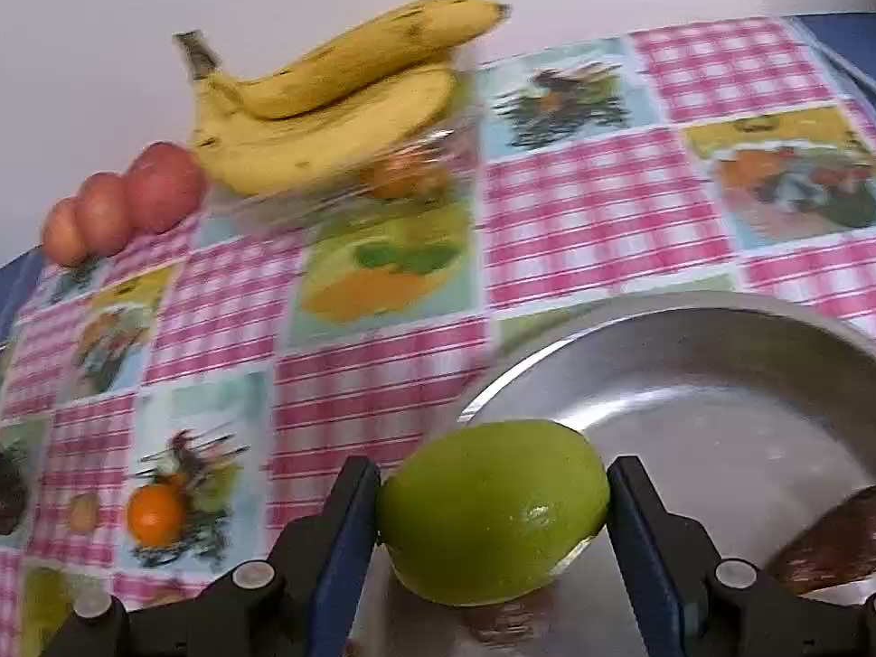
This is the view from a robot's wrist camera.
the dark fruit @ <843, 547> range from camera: 0.153 metres.
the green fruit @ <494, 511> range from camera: 0.102 metres.
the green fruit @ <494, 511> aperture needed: 0.048 metres.
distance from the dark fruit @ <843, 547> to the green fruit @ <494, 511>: 0.138 metres.
